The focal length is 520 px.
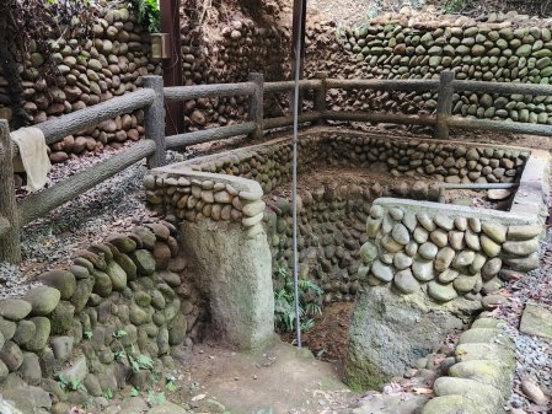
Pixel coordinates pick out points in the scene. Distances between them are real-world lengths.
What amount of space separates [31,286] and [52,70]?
2.88 metres

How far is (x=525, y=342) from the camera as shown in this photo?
2.70m

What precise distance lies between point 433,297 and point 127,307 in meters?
2.05

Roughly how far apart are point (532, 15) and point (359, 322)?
681cm

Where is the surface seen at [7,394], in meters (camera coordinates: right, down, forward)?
(-1.27, 0.89, 2.41)

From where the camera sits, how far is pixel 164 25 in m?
5.69

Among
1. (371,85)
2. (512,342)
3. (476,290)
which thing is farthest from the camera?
(371,85)

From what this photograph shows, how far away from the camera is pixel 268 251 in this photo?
13.4 feet

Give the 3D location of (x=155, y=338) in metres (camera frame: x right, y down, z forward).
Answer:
(-0.87, 0.95, 3.75)

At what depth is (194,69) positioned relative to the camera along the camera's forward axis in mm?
6415

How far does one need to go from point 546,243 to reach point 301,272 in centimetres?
228

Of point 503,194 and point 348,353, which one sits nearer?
point 348,353

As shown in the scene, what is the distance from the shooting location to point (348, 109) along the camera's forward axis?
27.7ft

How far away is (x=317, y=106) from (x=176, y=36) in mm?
2222

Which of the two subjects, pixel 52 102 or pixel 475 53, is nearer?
pixel 52 102

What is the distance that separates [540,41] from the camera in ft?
23.1

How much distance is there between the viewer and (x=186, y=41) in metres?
6.32

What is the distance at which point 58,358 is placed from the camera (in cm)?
282

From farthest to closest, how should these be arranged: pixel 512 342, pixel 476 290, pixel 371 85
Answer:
1. pixel 371 85
2. pixel 476 290
3. pixel 512 342

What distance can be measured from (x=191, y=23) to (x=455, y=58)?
3.82 metres

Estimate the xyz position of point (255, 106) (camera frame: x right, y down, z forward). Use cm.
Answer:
(-24, -114, 588)

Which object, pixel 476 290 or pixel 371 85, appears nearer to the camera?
pixel 476 290

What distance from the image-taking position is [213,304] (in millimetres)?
4159
